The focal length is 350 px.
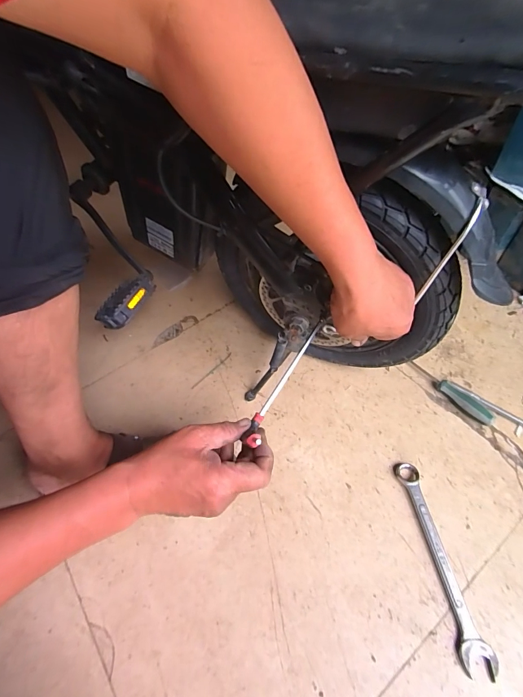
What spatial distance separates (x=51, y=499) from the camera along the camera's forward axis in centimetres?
30.9

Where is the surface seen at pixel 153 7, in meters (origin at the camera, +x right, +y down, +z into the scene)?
(-0.055, -0.174, 0.177)

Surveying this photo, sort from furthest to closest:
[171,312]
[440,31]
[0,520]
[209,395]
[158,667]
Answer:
[171,312] > [209,395] > [158,667] > [0,520] > [440,31]

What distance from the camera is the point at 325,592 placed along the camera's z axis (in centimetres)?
44.3

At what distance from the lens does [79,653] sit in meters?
0.419

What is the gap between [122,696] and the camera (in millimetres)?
402

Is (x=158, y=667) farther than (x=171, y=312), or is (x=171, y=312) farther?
(x=171, y=312)

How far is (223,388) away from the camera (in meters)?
0.630

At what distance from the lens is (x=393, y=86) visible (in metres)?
0.244

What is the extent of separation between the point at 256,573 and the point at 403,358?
14.29 inches

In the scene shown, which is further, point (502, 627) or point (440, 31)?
point (502, 627)

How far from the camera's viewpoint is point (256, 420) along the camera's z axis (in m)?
0.403

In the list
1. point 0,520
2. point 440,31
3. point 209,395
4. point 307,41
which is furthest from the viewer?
point 209,395

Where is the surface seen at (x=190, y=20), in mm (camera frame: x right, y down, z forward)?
(-37, -174, 184)

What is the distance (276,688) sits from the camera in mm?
393

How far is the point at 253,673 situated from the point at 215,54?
1.913 ft

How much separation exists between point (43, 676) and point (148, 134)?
0.650m

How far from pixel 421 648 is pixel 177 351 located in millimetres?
567

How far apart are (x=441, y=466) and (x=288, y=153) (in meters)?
0.498

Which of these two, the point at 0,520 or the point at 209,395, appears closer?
the point at 0,520

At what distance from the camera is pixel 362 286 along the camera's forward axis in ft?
1.046

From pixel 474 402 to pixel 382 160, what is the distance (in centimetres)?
44.7

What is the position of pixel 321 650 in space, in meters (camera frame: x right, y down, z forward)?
(0.071, 0.360, 0.414)
